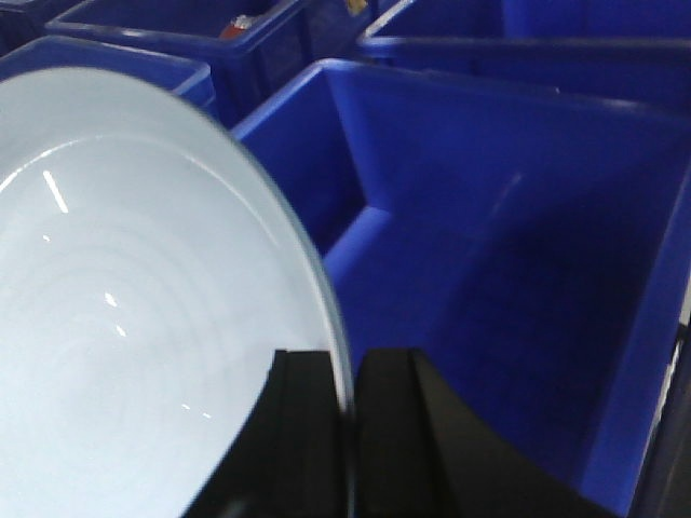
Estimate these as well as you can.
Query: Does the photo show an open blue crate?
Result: Yes
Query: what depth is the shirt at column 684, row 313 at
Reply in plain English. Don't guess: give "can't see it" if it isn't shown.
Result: can't see it
